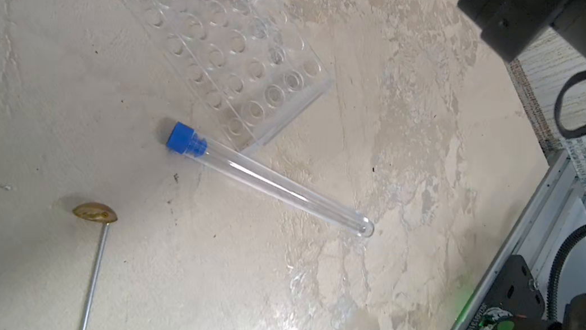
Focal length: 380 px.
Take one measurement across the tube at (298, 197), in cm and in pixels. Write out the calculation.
Actual size ~ 16.2 cm
Edge pixels: (171, 134), (371, 234)
Size in pixels = sqrt((371 - 171)**2 + (234 - 134)**2) = 224 px
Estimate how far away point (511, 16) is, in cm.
11.7
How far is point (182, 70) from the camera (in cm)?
23.9
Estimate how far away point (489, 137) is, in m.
0.435
